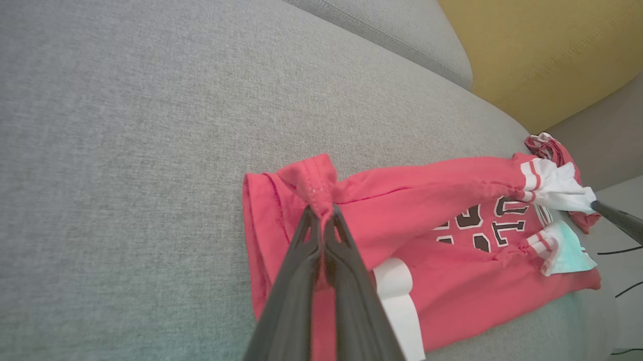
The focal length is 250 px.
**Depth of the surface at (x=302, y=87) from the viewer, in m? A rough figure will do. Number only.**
0.20

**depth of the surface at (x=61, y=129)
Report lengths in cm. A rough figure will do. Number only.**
11

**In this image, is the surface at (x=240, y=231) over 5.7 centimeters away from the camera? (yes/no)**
yes

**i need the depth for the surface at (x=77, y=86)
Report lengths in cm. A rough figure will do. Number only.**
12

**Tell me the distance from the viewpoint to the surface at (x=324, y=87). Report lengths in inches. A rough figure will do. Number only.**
9

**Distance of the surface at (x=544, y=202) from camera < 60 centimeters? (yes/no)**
yes

